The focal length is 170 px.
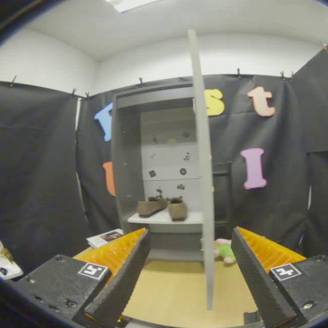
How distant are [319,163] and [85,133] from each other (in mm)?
1801

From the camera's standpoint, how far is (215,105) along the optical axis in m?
1.070

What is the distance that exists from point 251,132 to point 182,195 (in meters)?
0.680

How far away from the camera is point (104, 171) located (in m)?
1.250

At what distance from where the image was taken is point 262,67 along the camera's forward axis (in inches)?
43.53

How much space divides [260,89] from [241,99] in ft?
0.661

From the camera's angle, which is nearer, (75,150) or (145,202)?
(145,202)

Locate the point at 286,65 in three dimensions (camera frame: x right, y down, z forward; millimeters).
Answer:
(1153, -1186, 1025)

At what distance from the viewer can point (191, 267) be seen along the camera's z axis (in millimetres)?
651

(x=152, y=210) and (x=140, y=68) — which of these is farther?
(x=140, y=68)

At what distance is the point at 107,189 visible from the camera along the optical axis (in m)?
1.232

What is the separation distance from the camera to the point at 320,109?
25.57 inches

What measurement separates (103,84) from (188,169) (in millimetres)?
1780

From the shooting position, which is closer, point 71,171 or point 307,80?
point 307,80

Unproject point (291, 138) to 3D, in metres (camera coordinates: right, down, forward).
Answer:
(0.881, -0.223, 0.904)

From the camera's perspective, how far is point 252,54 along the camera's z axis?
1.144 metres

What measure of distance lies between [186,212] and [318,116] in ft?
3.517

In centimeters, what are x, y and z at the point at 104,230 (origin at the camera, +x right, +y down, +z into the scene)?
(-52.3, 62.2, 123.8)

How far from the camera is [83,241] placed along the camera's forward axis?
1155 mm

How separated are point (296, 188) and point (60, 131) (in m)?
1.869

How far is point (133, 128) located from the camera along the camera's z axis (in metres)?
0.860
